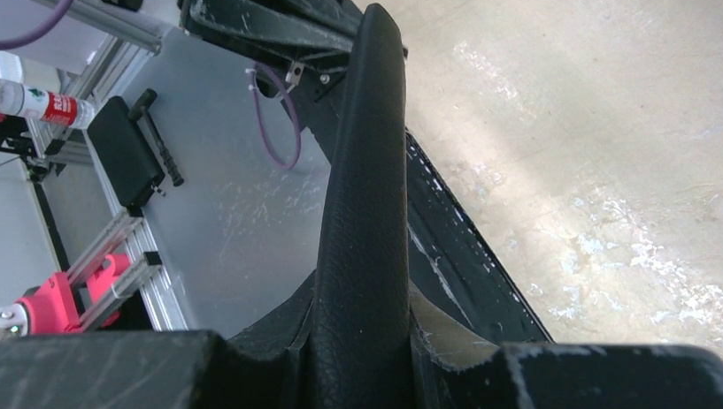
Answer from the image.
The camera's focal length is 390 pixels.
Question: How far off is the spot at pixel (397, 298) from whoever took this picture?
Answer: approx. 9.2 cm

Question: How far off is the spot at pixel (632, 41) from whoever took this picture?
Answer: approx. 38.5 cm

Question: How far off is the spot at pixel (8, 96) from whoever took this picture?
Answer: approx. 72.8 cm

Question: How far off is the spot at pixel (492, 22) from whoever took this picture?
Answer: approx. 45.5 cm

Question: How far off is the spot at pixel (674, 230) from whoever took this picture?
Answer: approx. 36.0 cm

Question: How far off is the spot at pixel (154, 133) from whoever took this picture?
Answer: approx. 72.7 cm

